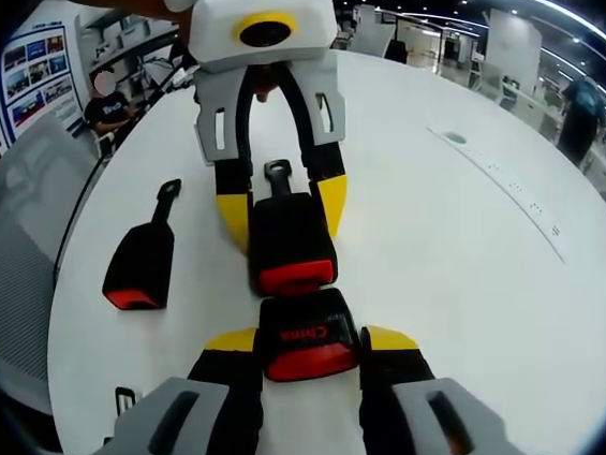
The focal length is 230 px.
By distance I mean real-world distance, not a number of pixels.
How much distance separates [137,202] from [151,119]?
1.459 feet

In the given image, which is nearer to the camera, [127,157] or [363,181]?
[363,181]

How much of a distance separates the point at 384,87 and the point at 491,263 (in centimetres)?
51.5

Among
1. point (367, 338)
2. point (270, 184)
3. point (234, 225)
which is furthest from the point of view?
point (270, 184)

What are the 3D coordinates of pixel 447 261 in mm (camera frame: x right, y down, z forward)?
(112, 25, 150)

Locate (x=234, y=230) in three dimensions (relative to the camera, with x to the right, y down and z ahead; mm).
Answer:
(-47, 2, 151)

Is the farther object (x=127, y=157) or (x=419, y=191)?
(x=127, y=157)

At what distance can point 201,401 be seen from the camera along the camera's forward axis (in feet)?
0.155

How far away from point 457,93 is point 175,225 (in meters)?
0.855

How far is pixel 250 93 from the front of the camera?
131mm

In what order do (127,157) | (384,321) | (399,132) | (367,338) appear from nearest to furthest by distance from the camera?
(367,338) < (384,321) < (399,132) < (127,157)

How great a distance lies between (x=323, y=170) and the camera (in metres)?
0.145

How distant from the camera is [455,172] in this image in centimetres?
22.8

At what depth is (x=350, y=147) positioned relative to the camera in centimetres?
26.4

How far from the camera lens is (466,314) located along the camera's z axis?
12.0cm

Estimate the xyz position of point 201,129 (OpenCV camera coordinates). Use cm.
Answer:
(-6.4, -6.2, 12.4)

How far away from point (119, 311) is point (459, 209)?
12.68 inches

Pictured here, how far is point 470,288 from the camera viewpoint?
0.132 m

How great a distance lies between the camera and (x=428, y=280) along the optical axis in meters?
0.141

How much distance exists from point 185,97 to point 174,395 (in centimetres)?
82.0

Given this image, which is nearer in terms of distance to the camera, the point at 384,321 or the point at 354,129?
the point at 384,321

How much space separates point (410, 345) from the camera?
79 mm

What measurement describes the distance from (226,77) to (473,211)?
9.55 inches
